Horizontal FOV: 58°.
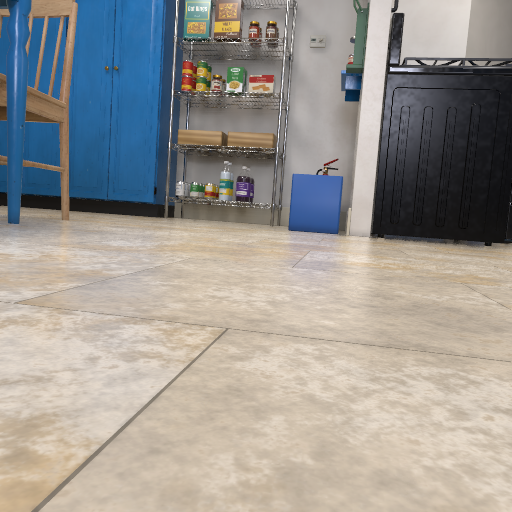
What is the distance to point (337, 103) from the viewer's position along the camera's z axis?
354.8cm

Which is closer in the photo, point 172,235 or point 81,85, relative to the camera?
point 172,235

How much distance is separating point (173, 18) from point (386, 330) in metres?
3.685

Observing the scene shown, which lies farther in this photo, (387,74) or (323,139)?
(323,139)

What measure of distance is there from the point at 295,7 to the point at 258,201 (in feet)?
4.860

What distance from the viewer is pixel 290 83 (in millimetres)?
3548

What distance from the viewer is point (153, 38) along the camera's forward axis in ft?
10.933

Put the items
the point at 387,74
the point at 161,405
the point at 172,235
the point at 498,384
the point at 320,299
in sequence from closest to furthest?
the point at 161,405, the point at 498,384, the point at 320,299, the point at 172,235, the point at 387,74

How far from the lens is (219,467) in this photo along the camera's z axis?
0.486ft

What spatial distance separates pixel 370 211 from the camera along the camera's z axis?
8.136ft

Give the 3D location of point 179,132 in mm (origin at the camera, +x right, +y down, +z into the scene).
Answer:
(-565, -912, 3416)

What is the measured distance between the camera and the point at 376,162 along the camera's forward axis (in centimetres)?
245.5

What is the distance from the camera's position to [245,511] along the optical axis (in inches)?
5.00

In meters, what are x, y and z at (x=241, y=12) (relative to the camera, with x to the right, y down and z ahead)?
(-0.102, -1.718, 3.263)

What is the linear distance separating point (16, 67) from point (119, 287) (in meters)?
1.183

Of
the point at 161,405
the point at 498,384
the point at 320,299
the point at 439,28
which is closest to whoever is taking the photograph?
the point at 161,405

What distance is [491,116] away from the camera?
2347 mm

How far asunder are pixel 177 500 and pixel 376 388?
128mm

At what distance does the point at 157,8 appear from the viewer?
330.5 centimetres

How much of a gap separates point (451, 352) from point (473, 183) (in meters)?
2.348

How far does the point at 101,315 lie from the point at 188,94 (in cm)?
339.1

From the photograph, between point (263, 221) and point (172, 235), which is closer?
point (172, 235)

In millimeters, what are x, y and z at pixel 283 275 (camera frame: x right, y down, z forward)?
(38, 27, 635)
